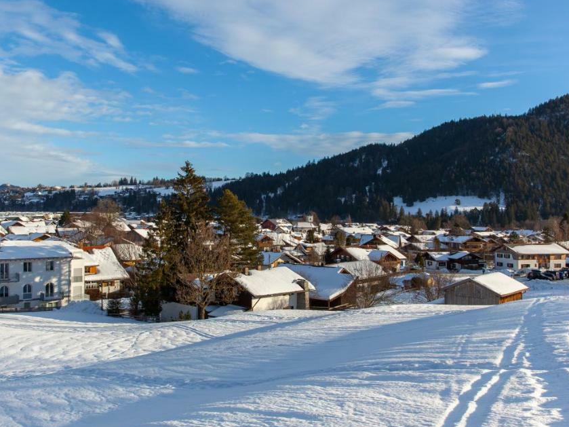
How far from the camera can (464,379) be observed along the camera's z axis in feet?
31.1

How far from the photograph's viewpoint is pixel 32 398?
1097 cm

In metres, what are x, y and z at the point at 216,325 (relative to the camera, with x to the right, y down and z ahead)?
(-3.40, 5.50, 24.03)

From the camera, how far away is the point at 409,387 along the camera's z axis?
361 inches

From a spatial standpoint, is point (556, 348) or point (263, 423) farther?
point (556, 348)

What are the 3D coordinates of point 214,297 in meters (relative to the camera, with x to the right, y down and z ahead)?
(-4.64, 5.55, 32.18)

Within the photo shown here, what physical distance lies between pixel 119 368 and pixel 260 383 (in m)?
5.48

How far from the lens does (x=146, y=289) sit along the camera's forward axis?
104ft

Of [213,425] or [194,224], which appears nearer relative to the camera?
[213,425]

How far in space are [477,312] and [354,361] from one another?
40.8ft

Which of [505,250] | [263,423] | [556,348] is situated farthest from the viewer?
[505,250]

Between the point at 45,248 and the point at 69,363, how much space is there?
2383cm

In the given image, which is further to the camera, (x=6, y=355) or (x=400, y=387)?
(x=6, y=355)

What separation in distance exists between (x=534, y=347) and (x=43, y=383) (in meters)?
12.7

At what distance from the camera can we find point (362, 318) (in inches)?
932

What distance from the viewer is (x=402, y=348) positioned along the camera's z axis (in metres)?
13.7

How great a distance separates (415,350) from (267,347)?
5.61 m

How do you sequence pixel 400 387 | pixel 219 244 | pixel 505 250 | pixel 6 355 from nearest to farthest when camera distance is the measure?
pixel 400 387
pixel 6 355
pixel 219 244
pixel 505 250

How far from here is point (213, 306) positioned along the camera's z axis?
3368 cm

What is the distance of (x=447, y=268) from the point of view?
265ft

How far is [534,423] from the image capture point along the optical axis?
6.80 m

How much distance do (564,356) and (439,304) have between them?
75.2ft

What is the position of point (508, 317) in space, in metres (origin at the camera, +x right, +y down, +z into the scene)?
(8.64, 4.02, 19.82)
